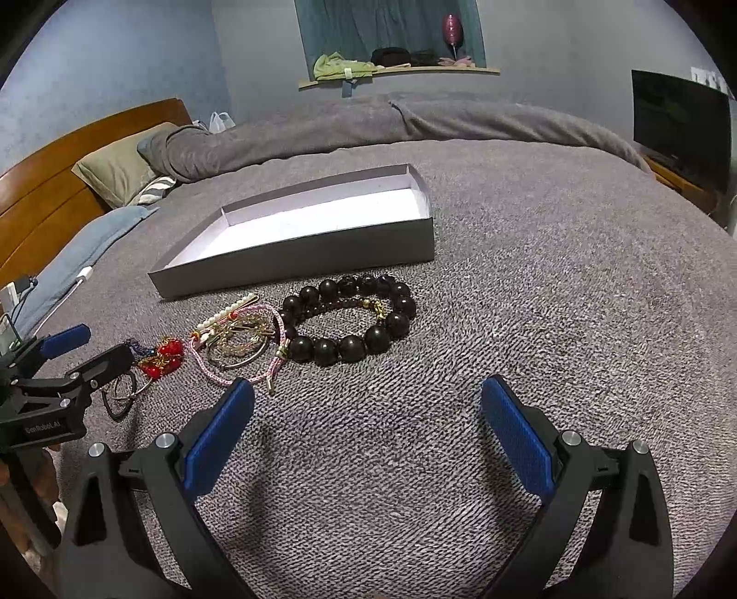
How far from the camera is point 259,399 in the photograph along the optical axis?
0.446 ft

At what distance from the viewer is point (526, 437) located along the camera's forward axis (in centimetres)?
6.8

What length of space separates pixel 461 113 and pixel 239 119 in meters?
2.214

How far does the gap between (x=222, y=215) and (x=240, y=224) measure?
0.037 meters

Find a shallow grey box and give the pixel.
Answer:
(295, 265)

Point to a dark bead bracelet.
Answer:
(350,318)

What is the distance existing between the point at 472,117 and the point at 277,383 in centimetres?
78.4

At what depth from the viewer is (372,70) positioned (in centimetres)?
163.8

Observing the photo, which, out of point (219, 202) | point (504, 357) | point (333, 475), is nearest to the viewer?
point (333, 475)

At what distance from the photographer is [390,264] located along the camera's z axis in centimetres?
21.7

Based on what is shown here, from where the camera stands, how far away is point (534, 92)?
150.6 cm

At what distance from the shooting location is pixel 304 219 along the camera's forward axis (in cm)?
34.0

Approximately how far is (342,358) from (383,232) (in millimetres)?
99

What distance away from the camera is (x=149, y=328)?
0.215 m

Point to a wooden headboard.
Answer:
(50, 184)

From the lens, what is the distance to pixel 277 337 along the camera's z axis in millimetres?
172

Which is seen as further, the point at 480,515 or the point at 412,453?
the point at 412,453

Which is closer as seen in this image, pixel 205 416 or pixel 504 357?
pixel 205 416

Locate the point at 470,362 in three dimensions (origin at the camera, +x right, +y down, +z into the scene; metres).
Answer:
(0.052, 0.030, 0.131)

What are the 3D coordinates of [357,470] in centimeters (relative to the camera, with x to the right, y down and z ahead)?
(-0.3, 7.0, 10.3)
